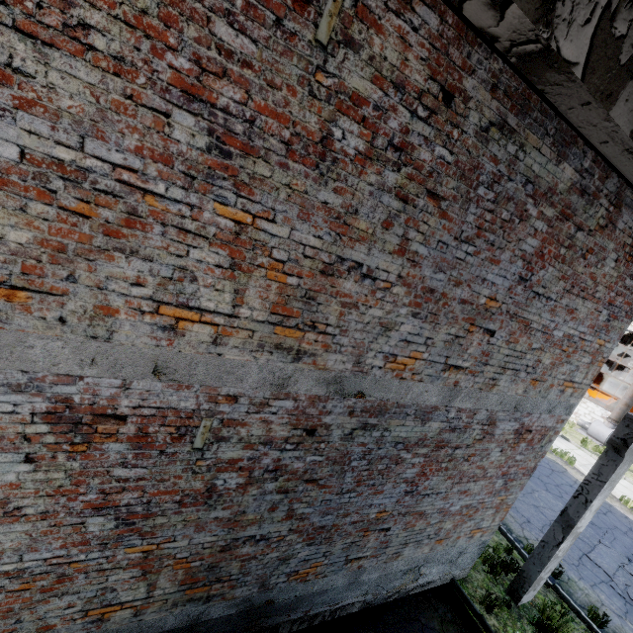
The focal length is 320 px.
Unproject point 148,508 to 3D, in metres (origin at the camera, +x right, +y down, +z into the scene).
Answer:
(-1.65, 1.90, 3.12)

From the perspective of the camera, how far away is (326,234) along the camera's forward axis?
2754 millimetres

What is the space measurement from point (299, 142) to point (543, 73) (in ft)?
6.04

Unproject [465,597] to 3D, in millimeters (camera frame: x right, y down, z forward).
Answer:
(3099, 5859, 6590)

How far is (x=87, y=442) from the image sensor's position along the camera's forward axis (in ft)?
8.63

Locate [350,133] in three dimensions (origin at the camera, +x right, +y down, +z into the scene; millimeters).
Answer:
(270, -1453, 2506)

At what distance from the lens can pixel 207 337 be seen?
8.82ft

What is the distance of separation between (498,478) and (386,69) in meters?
6.68

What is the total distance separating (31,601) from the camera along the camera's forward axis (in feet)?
9.84

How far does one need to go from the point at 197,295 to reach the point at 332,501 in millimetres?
3357

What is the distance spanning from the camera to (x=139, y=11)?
70.9 inches

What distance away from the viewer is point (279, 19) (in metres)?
2.06

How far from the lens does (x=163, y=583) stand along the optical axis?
3.58 metres

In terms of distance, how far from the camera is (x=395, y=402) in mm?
3947

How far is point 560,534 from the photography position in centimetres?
654

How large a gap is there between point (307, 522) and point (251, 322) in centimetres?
304

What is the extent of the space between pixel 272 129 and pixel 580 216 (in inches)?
157

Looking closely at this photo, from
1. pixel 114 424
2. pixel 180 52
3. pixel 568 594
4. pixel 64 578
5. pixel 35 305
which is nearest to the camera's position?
pixel 180 52

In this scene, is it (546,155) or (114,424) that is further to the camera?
(546,155)

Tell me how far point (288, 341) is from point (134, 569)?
9.69 ft

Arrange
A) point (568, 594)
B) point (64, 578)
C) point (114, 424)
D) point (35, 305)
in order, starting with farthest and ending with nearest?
point (568, 594), point (64, 578), point (114, 424), point (35, 305)

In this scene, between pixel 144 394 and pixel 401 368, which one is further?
pixel 401 368
